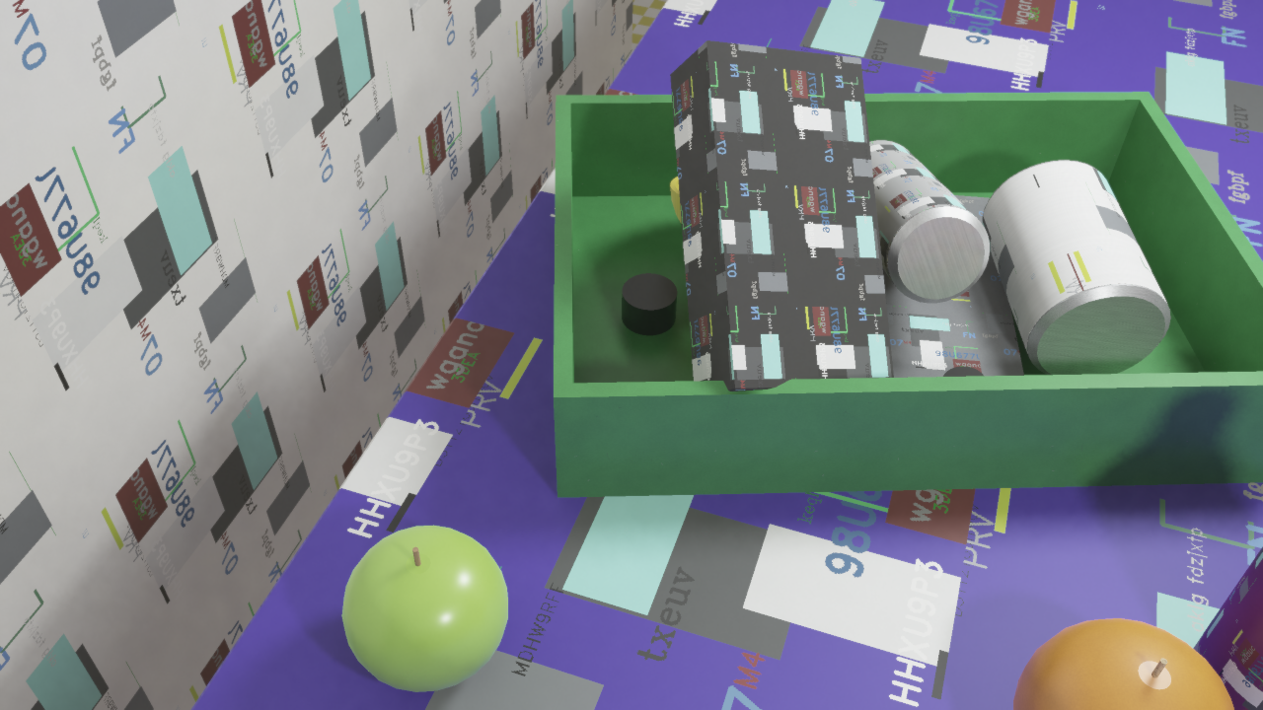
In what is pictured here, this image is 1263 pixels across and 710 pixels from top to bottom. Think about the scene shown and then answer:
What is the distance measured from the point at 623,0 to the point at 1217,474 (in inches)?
49.34

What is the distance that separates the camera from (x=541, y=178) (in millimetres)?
1513

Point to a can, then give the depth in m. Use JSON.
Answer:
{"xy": [924, 229], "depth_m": 0.578}

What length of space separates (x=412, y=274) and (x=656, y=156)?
52.0 cm

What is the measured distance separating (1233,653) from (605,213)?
440 mm

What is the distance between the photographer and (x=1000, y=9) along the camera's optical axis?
966 mm

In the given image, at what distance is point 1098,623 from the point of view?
18.30 inches

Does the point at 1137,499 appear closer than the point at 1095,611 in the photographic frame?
No

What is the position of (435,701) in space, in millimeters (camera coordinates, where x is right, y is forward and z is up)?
(-86, 506, -153)

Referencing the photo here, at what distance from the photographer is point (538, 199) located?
0.766m

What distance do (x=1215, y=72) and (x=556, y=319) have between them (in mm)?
628

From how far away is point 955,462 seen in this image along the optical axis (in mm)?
582

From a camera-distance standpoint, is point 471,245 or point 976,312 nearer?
point 976,312

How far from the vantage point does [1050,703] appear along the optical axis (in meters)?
0.446

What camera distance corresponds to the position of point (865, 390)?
54.2 cm

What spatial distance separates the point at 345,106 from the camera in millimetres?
985

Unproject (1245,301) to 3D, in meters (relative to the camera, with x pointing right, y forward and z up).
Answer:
(0.330, 0.617, 0.029)

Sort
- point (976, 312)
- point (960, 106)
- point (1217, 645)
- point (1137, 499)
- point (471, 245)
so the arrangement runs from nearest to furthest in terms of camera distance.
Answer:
point (1217, 645)
point (1137, 499)
point (976, 312)
point (960, 106)
point (471, 245)
